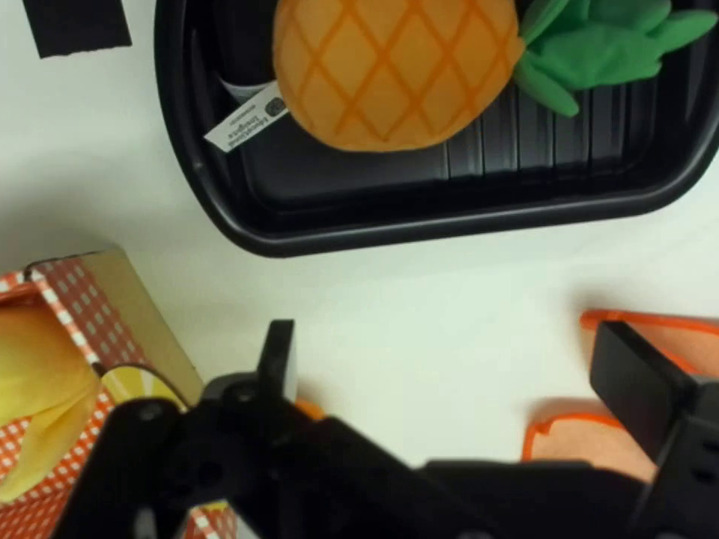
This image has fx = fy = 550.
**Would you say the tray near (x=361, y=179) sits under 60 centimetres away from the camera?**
Yep

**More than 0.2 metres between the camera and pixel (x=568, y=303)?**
Yep

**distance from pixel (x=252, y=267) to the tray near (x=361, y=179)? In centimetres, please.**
8.1

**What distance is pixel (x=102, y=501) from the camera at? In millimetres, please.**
84

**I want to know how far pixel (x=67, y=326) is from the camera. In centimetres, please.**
22.0

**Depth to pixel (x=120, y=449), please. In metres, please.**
0.096

